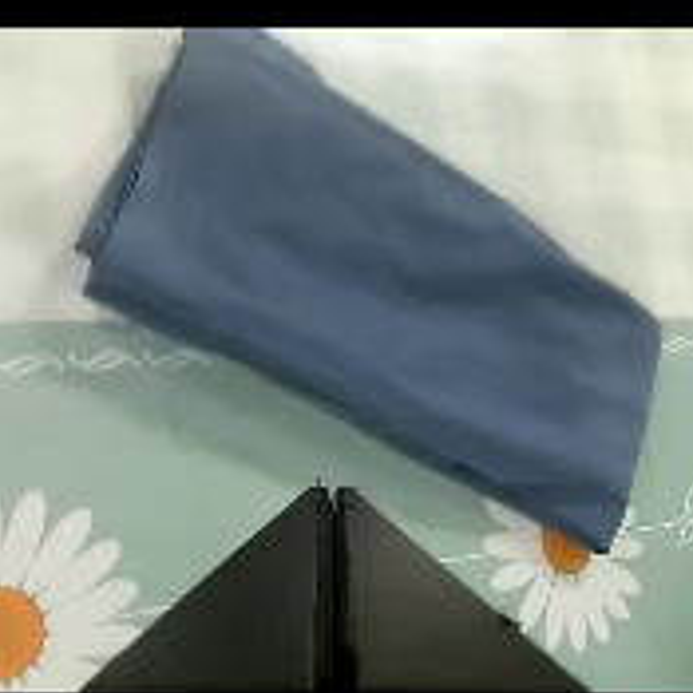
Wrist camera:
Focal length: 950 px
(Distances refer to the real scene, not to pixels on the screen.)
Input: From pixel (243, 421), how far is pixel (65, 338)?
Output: 0.092 m or so.
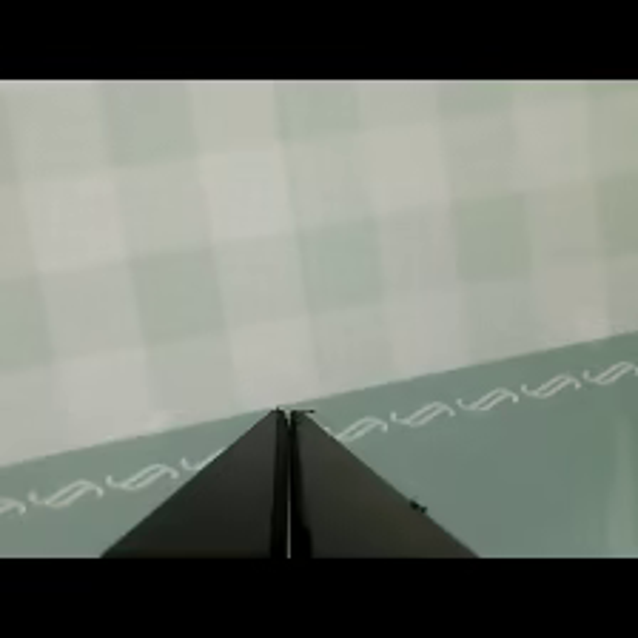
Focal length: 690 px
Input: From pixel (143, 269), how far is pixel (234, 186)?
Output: 0.058 m or so.
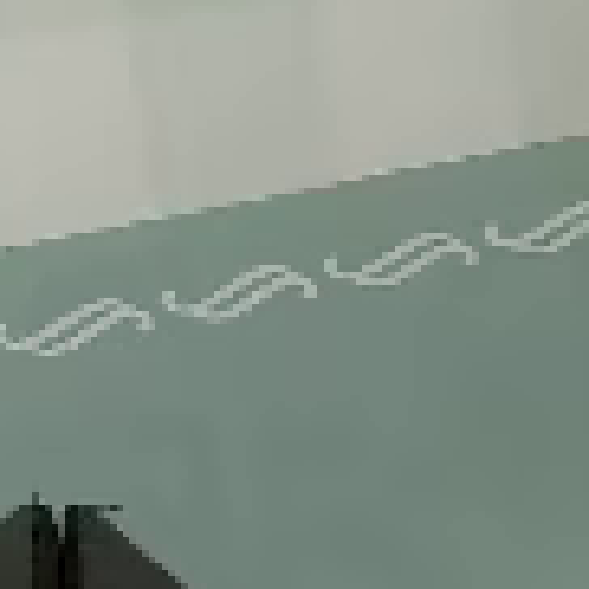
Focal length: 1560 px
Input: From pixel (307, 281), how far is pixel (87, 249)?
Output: 0.047 m or so.
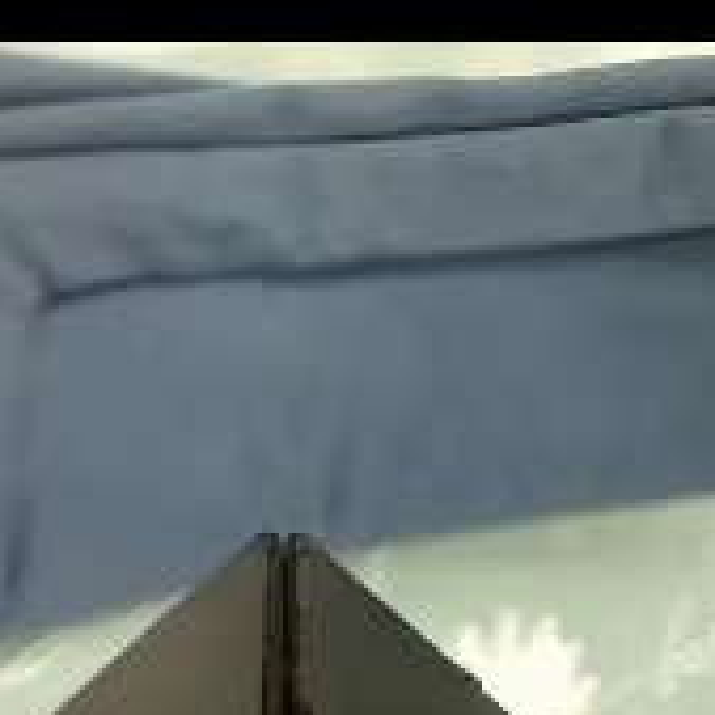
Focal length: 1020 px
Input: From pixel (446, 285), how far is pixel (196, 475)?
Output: 0.108 m or so.
